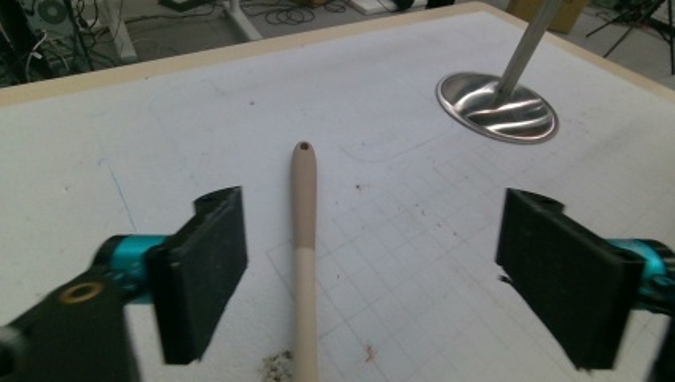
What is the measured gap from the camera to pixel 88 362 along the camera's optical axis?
0.152 ft

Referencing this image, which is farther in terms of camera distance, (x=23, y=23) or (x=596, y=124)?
(x=23, y=23)

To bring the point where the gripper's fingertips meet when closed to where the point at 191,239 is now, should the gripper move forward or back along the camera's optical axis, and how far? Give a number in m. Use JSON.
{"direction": "back", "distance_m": 0.044}

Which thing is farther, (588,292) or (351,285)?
(351,285)

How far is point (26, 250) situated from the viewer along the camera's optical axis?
229 mm

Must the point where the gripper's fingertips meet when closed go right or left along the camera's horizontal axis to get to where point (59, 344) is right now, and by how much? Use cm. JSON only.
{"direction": "left", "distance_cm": 5.0}

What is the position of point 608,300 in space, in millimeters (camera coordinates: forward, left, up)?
(61, -49, -20)

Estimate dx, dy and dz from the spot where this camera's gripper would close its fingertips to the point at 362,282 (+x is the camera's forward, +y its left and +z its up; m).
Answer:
(0.127, -0.007, -0.056)

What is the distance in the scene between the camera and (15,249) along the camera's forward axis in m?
0.23

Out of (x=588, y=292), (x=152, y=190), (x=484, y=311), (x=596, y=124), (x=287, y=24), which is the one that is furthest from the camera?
(x=287, y=24)

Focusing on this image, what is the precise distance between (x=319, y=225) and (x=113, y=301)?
21.3 cm

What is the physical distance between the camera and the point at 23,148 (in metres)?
0.29

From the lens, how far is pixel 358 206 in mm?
288

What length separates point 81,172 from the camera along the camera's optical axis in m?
0.28

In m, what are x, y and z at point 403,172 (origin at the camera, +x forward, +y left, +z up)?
(0.322, -0.061, 0.017)

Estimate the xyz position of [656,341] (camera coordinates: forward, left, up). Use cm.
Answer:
(23.6, -21.8, -10.3)

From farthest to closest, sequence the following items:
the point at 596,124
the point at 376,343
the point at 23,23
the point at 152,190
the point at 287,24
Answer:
the point at 287,24 → the point at 23,23 → the point at 596,124 → the point at 152,190 → the point at 376,343

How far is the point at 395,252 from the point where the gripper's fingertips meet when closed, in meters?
0.16

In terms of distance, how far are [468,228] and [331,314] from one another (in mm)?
137

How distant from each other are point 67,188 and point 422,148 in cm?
30.9

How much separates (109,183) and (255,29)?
1.67 meters

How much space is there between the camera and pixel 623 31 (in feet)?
8.50

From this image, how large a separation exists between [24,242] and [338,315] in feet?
0.71

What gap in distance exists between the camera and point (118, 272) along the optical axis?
0.07m

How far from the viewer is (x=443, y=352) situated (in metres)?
0.21

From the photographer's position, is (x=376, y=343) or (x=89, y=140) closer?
(x=376, y=343)

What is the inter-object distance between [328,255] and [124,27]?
1.83 meters
